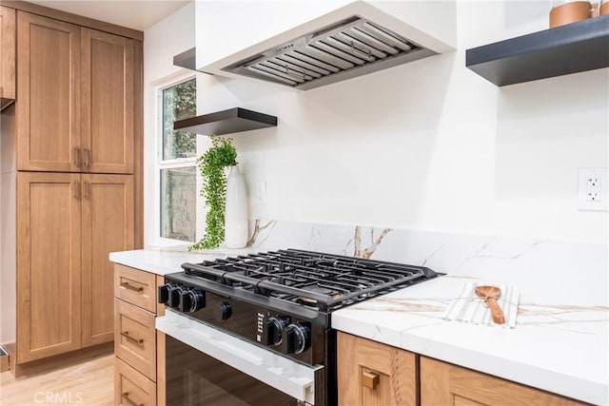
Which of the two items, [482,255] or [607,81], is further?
[482,255]

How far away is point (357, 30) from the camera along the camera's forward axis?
4.28ft

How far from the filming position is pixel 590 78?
1147mm

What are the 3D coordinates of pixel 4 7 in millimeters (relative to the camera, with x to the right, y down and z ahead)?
(-1835, -1198, 2525)

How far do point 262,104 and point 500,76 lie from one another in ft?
4.12

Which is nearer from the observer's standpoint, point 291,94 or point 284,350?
point 284,350

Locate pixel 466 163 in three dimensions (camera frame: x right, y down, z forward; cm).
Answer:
(55, -14, 140)

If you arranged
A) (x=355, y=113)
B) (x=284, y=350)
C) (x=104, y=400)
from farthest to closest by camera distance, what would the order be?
(x=104, y=400)
(x=355, y=113)
(x=284, y=350)

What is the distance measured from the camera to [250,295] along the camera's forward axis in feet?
3.88

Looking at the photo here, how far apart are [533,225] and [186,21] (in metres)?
2.48

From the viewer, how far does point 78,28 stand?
2.85m

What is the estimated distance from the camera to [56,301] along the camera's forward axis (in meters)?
2.74

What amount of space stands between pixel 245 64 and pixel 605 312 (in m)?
1.40

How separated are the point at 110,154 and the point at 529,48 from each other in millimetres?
2811

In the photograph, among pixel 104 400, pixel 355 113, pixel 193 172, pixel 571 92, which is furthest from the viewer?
pixel 193 172

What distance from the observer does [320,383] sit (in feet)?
3.24

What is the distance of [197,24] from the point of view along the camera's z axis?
1.71m

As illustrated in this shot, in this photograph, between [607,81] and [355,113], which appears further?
[355,113]

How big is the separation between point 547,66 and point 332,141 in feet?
2.93

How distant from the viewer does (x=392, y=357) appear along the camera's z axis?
35.2 inches

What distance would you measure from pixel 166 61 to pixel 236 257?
1852 mm

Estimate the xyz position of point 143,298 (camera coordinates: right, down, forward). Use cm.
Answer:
(-68, 40, 175)

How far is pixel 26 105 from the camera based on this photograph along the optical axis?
2.62 m
